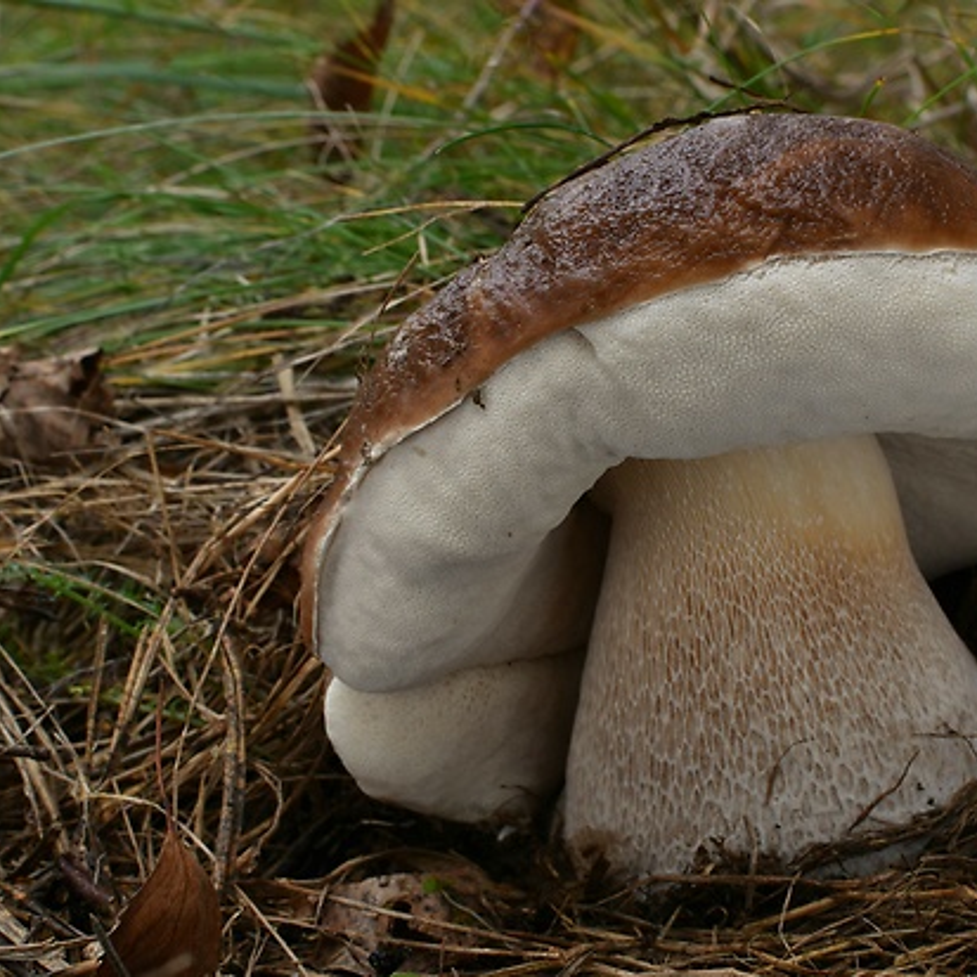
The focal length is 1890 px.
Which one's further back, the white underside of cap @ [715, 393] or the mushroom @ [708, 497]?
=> the mushroom
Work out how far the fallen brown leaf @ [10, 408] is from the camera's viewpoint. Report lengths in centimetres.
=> 44.6 centimetres
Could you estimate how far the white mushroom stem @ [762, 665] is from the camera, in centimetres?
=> 32.4 centimetres
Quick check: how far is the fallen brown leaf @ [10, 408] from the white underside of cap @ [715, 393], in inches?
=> 9.1 inches
